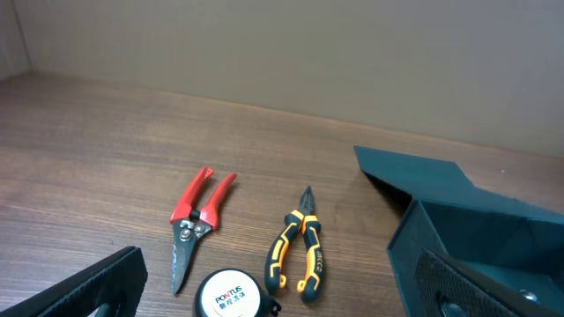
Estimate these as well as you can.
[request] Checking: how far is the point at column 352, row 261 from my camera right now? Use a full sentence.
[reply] The photo places the point at column 352, row 261 at a depth of 31.1 cm.
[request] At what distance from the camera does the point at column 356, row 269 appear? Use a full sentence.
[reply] In this image, the depth of the point at column 356, row 269 is roughly 30.1 cm.
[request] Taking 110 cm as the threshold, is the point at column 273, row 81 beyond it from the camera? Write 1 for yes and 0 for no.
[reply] 0
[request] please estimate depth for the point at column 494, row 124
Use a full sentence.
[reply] The photo places the point at column 494, row 124 at a depth of 61.5 cm.
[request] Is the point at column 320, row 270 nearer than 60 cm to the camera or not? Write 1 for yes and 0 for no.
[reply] 1
